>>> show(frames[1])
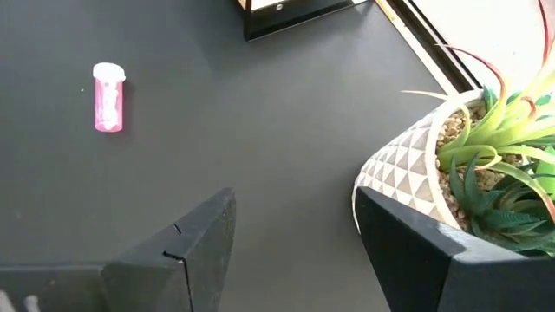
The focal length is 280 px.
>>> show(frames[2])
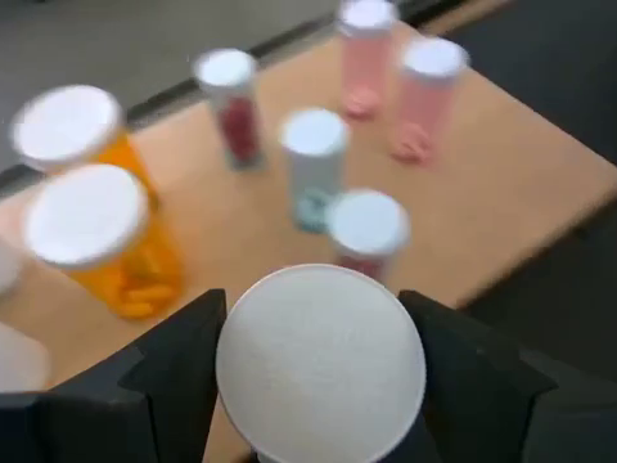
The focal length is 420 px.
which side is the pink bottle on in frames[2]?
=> right
